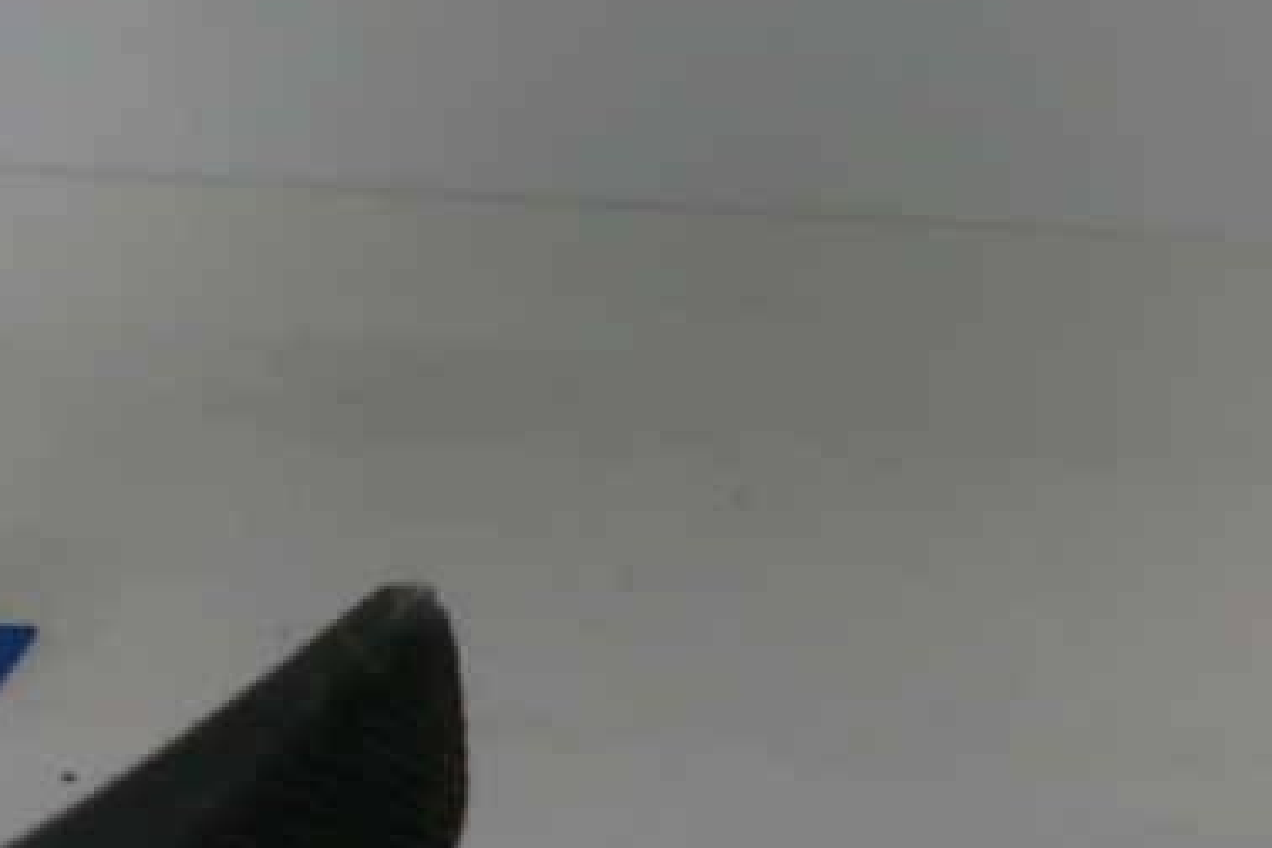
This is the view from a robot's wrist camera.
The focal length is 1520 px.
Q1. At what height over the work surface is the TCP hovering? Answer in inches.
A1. The drop is 6.9 inches.

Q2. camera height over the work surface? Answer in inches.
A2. The camera is at 10.0 inches.

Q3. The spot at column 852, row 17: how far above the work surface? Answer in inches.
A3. It's 3.6 inches up.

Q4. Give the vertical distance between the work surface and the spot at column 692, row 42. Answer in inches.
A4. It's 3.0 inches up.

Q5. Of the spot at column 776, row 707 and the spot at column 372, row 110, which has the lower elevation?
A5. It's the spot at column 776, row 707.

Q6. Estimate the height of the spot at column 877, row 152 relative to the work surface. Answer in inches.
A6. Its height is 1.3 inches.

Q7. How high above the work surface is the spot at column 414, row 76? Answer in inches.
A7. Its height is 2.1 inches.

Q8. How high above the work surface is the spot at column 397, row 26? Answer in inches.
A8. Its height is 3.0 inches.

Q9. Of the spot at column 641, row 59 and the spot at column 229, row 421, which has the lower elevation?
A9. It's the spot at column 229, row 421.

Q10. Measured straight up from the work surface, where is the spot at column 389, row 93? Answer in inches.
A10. It's 1.8 inches up.

